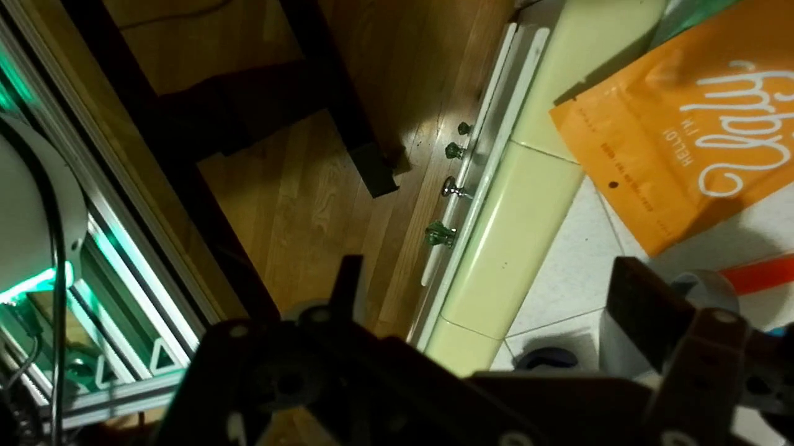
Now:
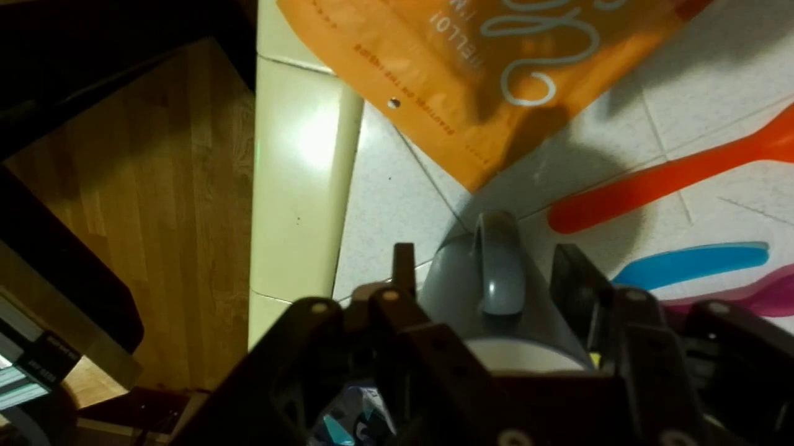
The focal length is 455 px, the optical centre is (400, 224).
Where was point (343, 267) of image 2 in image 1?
[526, 307]
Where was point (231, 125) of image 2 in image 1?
[317, 181]
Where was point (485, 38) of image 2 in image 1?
[698, 147]
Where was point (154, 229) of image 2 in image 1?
hidden
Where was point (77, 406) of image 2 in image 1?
hidden
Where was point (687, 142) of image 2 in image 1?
out of view
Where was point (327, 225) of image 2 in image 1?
[526, 271]
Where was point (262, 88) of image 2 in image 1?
[506, 164]
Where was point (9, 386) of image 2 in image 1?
hidden
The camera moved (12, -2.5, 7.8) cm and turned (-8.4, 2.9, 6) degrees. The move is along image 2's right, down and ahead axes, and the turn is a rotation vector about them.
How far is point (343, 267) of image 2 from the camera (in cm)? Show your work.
In image 1: (526, 307)
Lens distortion: small
With the camera's turn undone = (526, 307) rotated by (8.4, -2.9, -6) degrees = (504, 227)
Shift in x = 504 − 343 = 161 px
Pixels from centre = 504 − 400 = 104 px
Depth = (focal length × move right − pixels from centre × move ahead) ÷ shift = (455 × 12 − 104 × 7.8) ÷ 161 = (5460 − 811.2) ÷ 161 = 4648.8 ÷ 161 = 28.9 cm
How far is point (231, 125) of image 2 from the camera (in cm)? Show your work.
In image 1: (317, 181)
Lens distortion: small
With the camera's turn undone = (317, 181) rotated by (8.4, -2.9, -6) degrees = (283, 122)
Shift in x = 283 − 231 = 52 px
Pixels from centre = 283 − 400 = -117 px
Depth = (focal length × move right − pixels from centre × move ahead) ÷ shift = (455 × 12 − (-117) × 7.8) ÷ 52 = (5460 − (-912.6)) ÷ 52 = 6372.6 ÷ 52 = 122.6 cm
